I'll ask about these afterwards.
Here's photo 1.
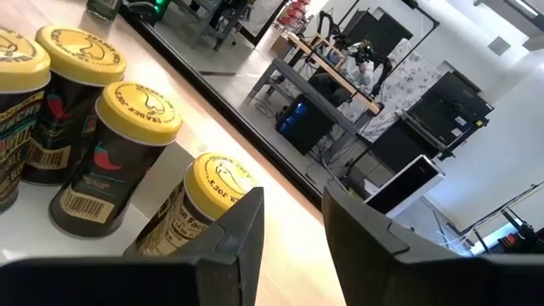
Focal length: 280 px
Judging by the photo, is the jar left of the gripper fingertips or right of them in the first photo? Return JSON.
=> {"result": "left"}
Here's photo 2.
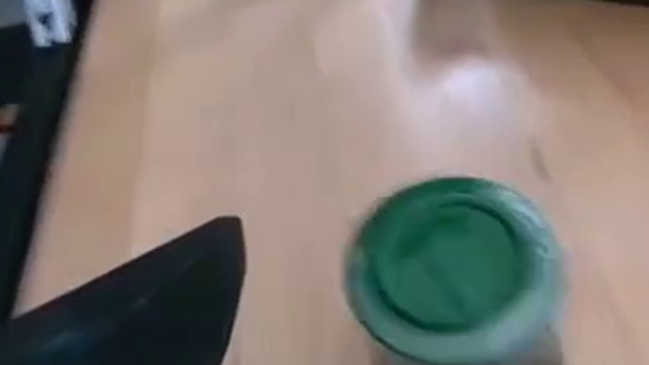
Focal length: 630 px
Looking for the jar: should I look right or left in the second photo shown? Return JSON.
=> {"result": "right"}
